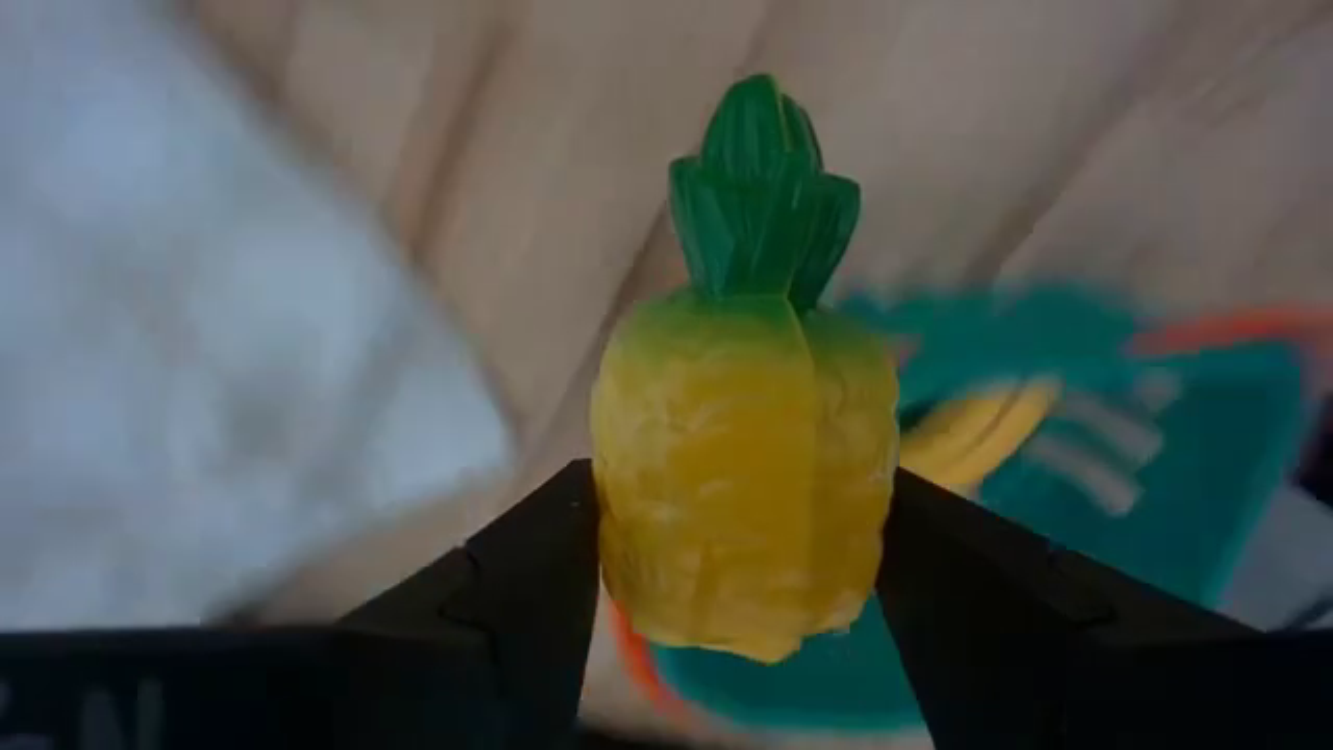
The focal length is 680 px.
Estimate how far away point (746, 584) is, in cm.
8.6
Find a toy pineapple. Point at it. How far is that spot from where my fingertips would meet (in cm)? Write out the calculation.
Where the fingertips would meet: pixel (733, 499), depth ≈ 11.0 cm
Toy pineapple: pixel (746, 386), depth ≈ 8.1 cm
Ahead = object depth − fingertip depth = 8.1 − 11.0 = -2.9 cm
Right of the fingertips ≈ -0.1 cm
Down from the fingertips ≈ -1.9 cm
Total distance = √(ahead² + right² + down²) = √((-2.9)² + (-0.1)² + (-1.9)²) = 3.5 cm
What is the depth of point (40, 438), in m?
0.245
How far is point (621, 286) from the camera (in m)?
0.275
